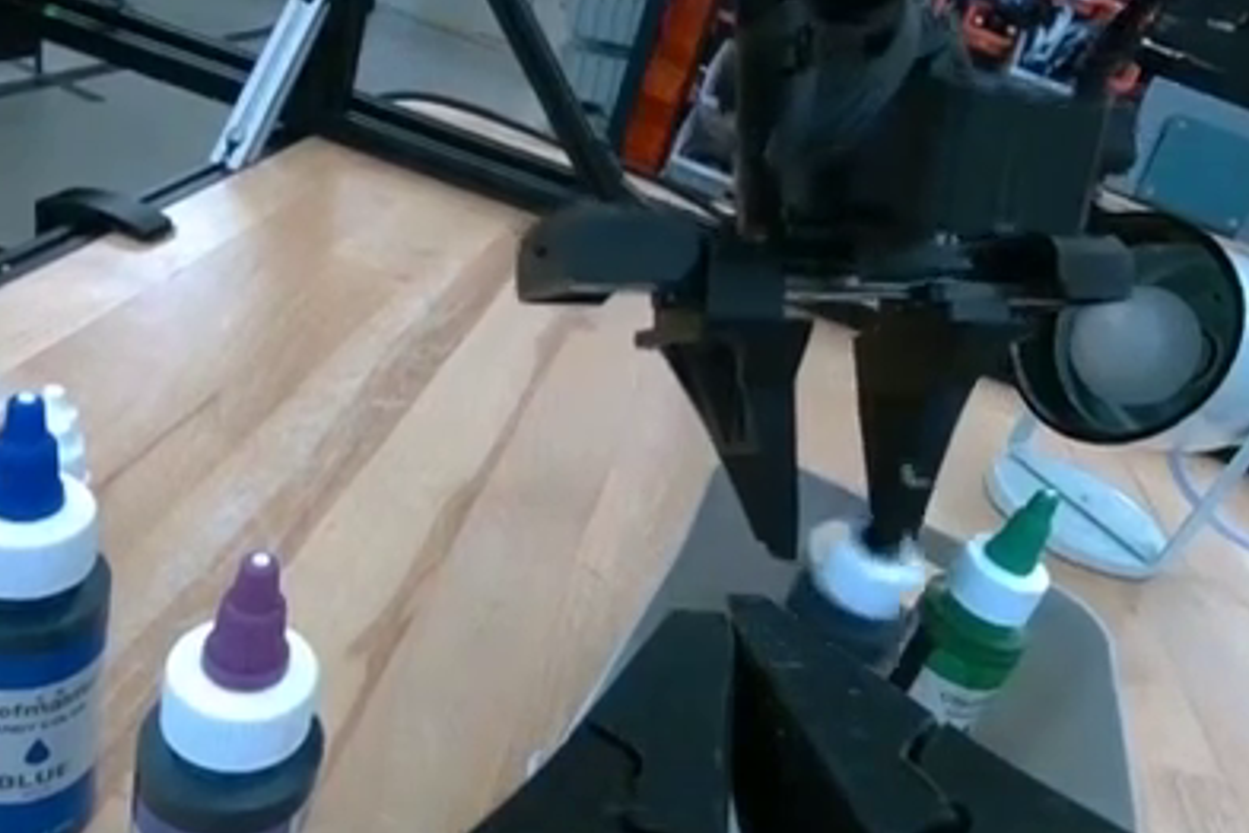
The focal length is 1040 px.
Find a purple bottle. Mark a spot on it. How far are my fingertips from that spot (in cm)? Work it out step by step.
Where the fingertips would meet: pixel (724, 635), depth ≈ 10.9 cm
Purple bottle: pixel (227, 764), depth ≈ 18.6 cm
Ahead = object depth - fingertip depth = 18.6 - 10.9 = 7.7 cm
Right of the fingertips ≈ -8.2 cm
Down from the fingertips ≈ 3.7 cm
Total distance = √(ahead² + right² + down²) = √(7.7² + (-8.2)² + 3.7²) = 11.8 cm
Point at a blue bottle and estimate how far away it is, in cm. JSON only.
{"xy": [23, 577], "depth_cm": 20.4}
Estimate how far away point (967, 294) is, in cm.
29.7
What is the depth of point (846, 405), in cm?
61.9
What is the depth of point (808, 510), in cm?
33.9
